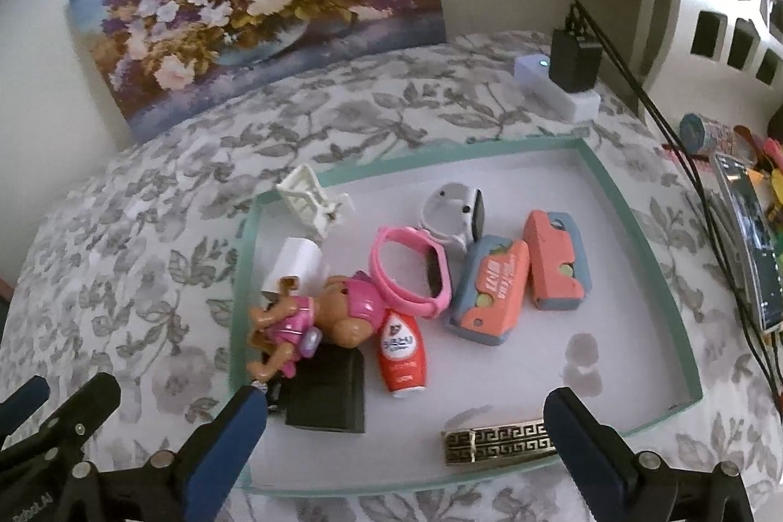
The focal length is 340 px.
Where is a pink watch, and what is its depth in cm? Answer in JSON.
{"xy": [403, 300], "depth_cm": 19.5}
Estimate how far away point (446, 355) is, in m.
0.211
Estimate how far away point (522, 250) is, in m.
0.210
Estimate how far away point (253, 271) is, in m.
0.268
